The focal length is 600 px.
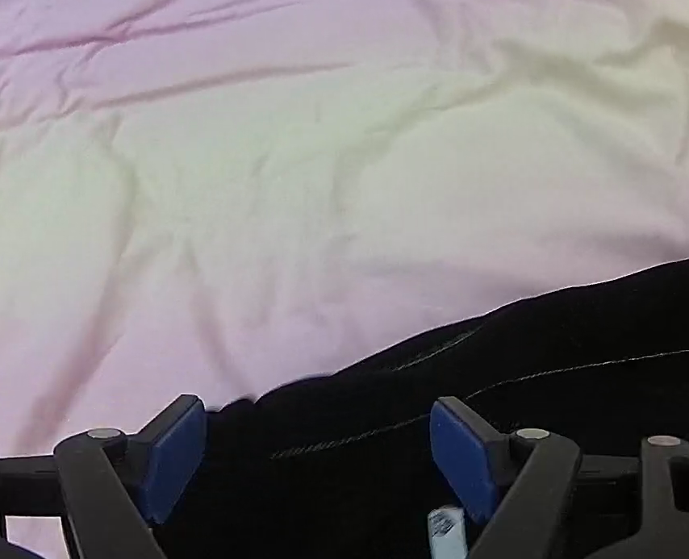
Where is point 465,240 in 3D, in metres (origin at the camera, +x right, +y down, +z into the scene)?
(0.072, -0.023, 0.352)

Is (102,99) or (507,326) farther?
(102,99)

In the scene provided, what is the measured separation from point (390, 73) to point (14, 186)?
0.306 meters

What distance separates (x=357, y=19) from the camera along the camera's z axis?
1.581 ft

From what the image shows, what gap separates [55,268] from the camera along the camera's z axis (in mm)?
372

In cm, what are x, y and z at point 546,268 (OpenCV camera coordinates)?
(11.7, -0.6, 33.7)

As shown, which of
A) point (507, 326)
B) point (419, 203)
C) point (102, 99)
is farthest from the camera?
point (102, 99)

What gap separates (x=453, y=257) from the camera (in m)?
0.346

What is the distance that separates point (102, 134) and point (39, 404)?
0.764 feet

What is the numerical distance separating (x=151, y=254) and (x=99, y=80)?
0.213 metres

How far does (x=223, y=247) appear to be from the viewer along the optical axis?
371mm

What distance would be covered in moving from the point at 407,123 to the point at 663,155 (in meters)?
0.182

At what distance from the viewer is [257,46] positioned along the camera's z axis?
0.482 meters

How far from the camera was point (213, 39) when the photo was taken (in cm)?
49.3

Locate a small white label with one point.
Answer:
(445, 540)

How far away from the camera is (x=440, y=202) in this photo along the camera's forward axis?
1.210 feet

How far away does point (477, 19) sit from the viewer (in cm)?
44.8

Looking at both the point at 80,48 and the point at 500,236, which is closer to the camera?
the point at 500,236
